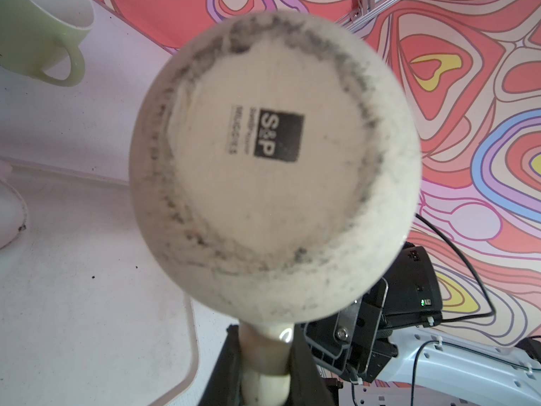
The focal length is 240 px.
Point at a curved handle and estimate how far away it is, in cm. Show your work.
Pixel: (264, 367)
Edge pixels: (241, 370), (288, 372)
Apparent size = √((288 − 241)² + (372 − 370)²) = 47 px
Physical size ≈ 1.4 cm
Depth = focal length × physical size / apparent size = 240 × 1.4 / 47 = 7.1 cm
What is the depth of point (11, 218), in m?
0.154
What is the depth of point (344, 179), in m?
0.050
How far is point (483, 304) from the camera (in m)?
0.555
